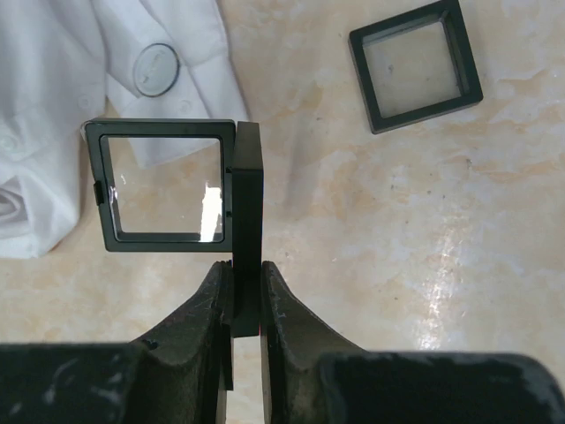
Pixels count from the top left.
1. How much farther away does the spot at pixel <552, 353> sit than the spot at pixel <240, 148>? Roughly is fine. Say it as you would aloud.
Thirteen centimetres
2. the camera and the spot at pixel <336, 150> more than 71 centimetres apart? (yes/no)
No
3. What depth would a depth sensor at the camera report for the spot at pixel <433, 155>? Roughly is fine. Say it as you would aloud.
Twenty-seven centimetres
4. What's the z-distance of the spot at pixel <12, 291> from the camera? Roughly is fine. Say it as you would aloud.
Thirty-five centimetres
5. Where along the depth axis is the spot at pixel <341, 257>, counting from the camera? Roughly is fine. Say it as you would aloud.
Twenty-nine centimetres
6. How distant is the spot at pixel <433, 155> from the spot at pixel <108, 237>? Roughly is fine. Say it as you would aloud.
Twenty-two centimetres
